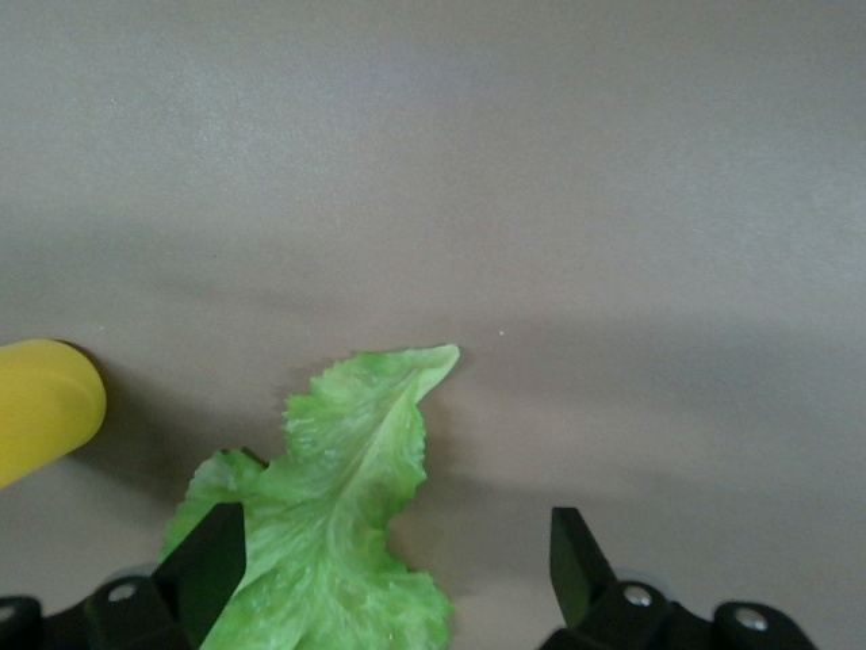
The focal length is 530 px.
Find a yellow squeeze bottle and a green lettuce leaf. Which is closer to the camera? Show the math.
Yellow squeeze bottle: pixel (52, 392), depth ≈ 18.6 cm
Green lettuce leaf: pixel (322, 588), depth ≈ 21.4 cm
Comparison: 18.6 < 21.4
Closer to the camera: yellow squeeze bottle
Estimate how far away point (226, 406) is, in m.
0.213
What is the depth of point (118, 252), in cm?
20.3
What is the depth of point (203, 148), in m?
0.195
